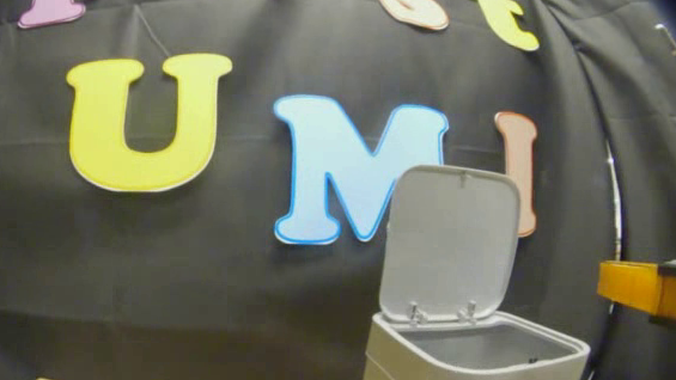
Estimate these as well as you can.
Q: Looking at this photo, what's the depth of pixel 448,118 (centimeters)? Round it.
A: Around 87 cm
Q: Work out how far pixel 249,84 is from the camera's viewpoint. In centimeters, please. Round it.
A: Around 76 cm
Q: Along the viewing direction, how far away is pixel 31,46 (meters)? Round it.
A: Around 0.64 m
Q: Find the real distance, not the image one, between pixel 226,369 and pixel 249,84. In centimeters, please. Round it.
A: Around 67 cm
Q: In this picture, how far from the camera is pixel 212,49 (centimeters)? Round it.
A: Around 75 cm
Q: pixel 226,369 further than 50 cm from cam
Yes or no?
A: Yes
